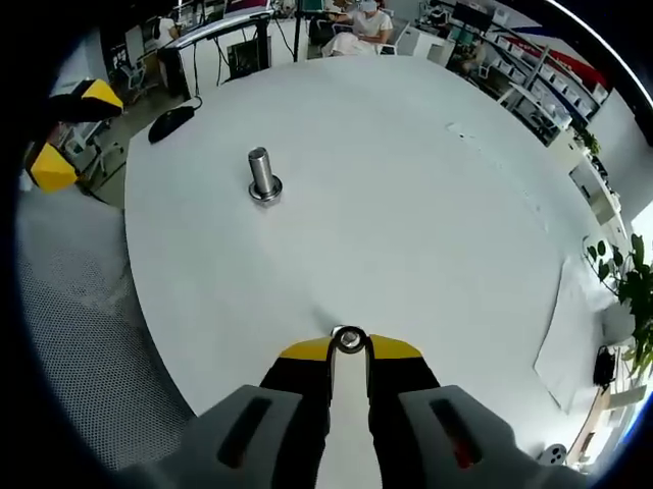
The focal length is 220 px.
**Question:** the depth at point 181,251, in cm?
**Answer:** 19.4cm

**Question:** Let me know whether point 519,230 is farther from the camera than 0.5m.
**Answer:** no

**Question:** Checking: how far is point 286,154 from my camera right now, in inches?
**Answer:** 10.6in

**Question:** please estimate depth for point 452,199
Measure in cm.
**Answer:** 27.1cm

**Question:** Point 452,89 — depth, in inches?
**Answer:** 20.4in

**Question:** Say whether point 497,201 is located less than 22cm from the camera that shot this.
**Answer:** no

